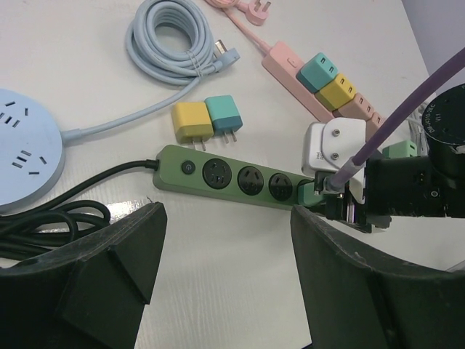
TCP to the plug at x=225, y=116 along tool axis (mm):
204
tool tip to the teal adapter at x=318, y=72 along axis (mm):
301
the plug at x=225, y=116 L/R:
left
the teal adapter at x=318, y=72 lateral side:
right
